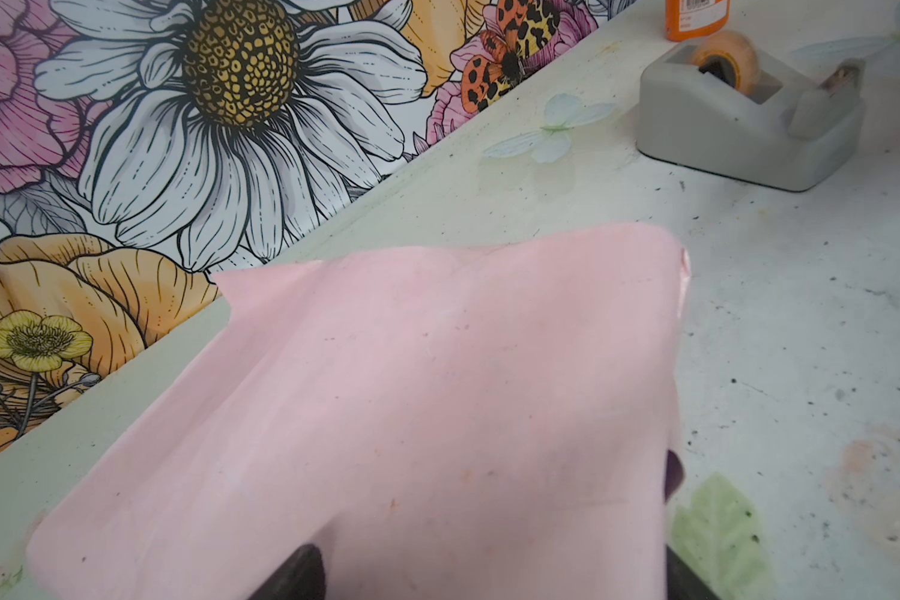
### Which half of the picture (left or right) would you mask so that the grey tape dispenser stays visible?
left

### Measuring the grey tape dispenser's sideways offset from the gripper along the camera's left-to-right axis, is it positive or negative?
positive

